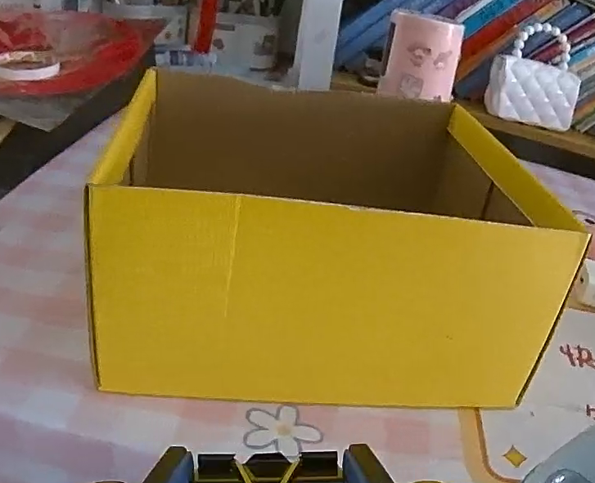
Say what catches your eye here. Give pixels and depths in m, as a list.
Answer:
- box (319,305): 0.282 m

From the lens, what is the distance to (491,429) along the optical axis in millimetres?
317

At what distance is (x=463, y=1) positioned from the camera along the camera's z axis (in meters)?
0.776

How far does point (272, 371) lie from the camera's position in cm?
29.8

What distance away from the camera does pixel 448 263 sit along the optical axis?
0.280 meters

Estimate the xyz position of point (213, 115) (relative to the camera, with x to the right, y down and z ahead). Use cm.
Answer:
(-6.1, -9.3, 44.0)

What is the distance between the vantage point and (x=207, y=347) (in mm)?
287

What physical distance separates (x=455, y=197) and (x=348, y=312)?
19.7 cm

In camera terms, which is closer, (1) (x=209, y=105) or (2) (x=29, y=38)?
(1) (x=209, y=105)

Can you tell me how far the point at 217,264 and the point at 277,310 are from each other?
0.123 ft

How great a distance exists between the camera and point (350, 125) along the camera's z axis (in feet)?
1.565

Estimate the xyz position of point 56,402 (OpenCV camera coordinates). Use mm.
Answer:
(-122, 80, 286)

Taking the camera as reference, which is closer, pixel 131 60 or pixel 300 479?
pixel 300 479

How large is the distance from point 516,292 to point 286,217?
12.4 cm

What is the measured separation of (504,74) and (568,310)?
1.327 ft

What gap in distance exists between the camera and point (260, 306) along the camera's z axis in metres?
0.276

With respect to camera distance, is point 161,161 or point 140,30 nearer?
point 161,161

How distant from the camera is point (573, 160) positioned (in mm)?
796
